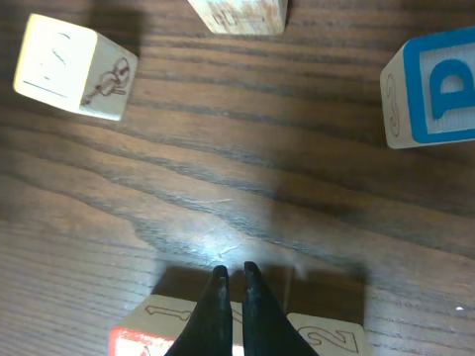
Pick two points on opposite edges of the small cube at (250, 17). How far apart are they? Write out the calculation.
Actual span ≈ 3.0 cm
Endpoints: (201, 17), (285, 17)
Apparent span = 285 − 201 = 84 px
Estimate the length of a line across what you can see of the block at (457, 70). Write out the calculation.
Actual span ≈ 2.9 cm
Endpoints: (453, 32), (466, 140)
Apparent span = √((466 − 453)² + (140 − 32)²) = 109 px
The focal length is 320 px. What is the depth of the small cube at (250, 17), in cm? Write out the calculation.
Depth = focal length × actual span ÷ apparent span = 320 × 3.0 ÷ 84 = 11.4 cm
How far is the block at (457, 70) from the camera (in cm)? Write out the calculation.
Depth = focal length × actual span ÷ apparent span = 320 × 2.9 ÷ 109 = 8.5 cm
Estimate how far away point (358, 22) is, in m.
0.12
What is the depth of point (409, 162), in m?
0.12
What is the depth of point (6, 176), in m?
0.16
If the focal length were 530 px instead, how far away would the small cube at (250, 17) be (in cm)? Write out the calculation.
Depth = focal length × actual span ÷ apparent span = 530 × 3.0 ÷ 84 = 18.9 cm
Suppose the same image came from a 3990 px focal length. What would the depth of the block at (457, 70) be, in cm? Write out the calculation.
Depth = focal length × actual span ÷ apparent span = 3990 × 2.9 ÷ 109 = 106.2 cm
